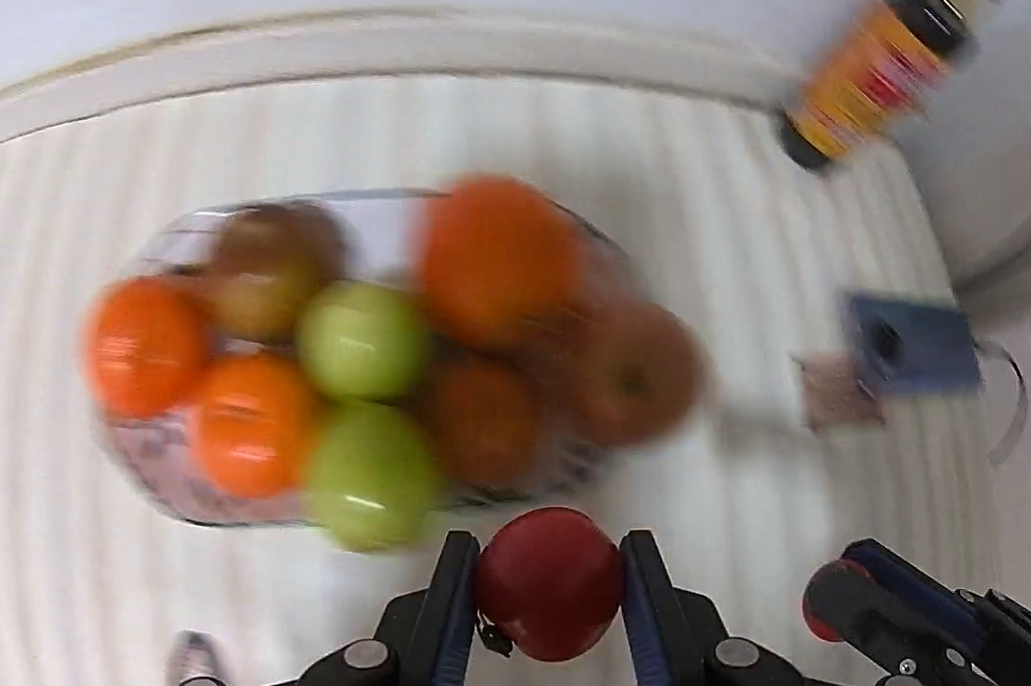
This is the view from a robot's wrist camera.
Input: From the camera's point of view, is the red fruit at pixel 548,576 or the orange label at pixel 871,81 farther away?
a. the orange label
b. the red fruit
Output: a
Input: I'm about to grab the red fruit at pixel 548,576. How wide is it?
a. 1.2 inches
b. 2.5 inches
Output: a
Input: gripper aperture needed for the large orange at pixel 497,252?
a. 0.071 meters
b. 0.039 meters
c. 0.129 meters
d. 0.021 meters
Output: a
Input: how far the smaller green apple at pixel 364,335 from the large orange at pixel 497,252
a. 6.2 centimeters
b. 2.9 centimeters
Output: a
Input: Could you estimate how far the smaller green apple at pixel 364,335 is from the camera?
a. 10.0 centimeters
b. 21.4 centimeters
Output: b
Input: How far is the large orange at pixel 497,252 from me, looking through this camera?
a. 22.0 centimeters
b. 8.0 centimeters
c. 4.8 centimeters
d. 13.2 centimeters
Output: a
